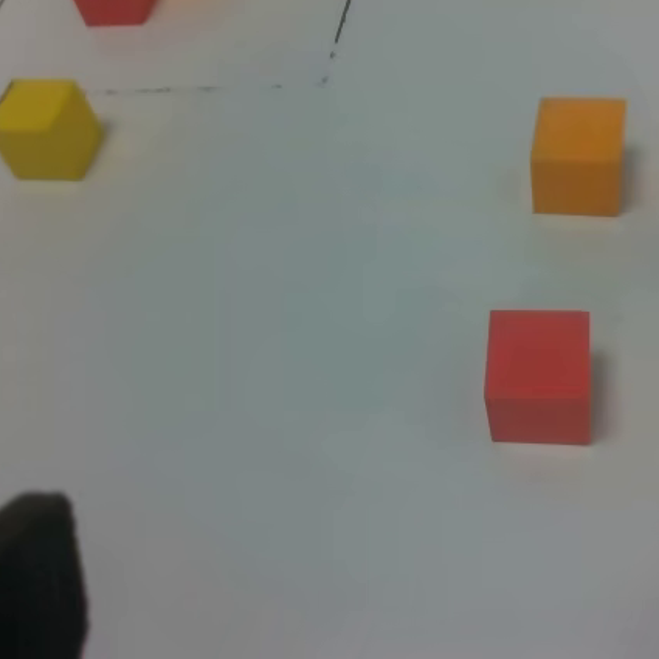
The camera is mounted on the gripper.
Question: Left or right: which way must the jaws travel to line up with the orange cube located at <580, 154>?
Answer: right

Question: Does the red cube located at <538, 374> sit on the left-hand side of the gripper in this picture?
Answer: No.

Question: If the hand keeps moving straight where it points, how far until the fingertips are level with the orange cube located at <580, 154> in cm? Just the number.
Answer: 31.7

